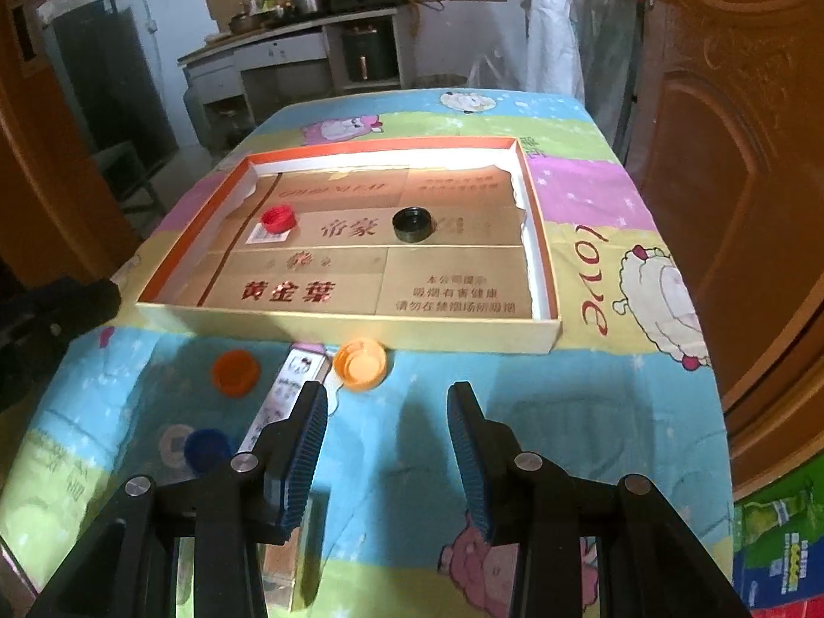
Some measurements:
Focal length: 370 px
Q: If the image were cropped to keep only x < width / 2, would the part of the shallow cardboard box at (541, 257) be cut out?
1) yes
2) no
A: 1
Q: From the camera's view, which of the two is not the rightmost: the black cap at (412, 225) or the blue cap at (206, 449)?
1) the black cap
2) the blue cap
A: 2
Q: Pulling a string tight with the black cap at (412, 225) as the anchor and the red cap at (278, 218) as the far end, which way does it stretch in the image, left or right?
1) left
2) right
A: 1
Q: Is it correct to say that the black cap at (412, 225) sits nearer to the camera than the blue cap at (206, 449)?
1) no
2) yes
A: 1
